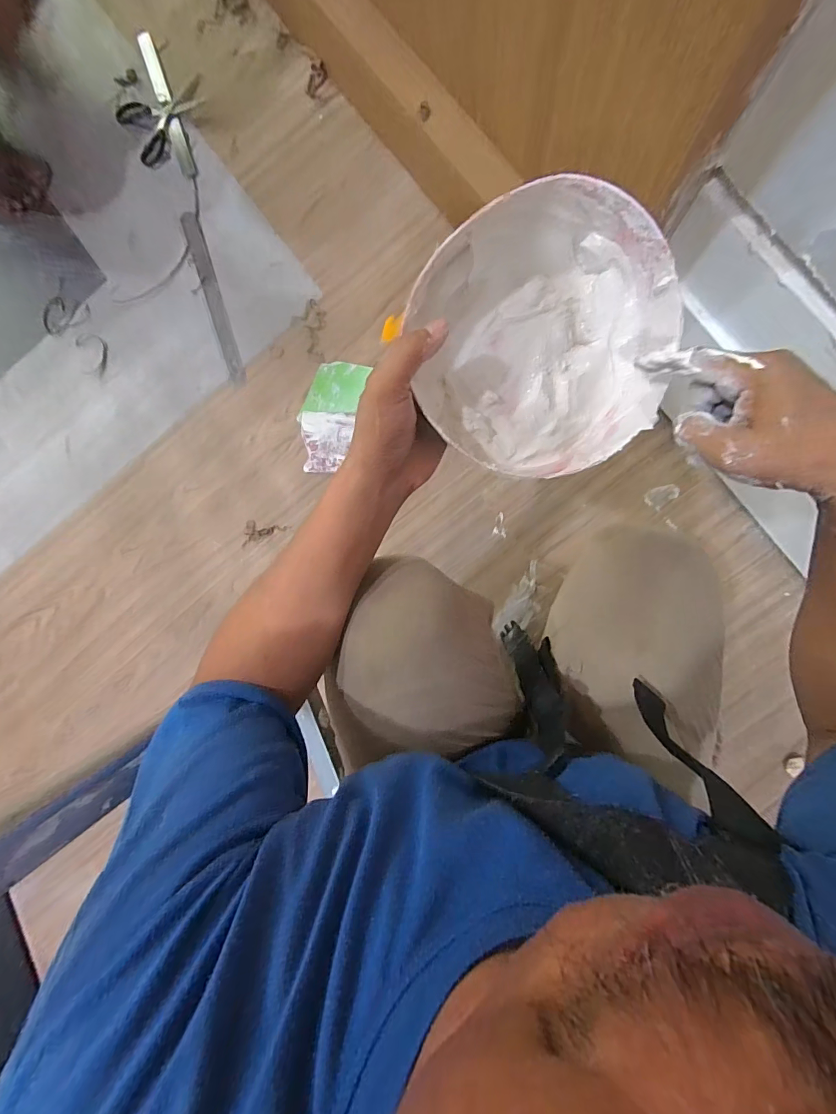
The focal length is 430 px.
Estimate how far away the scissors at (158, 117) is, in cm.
77.6
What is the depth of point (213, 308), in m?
0.774
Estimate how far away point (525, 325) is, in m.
0.301
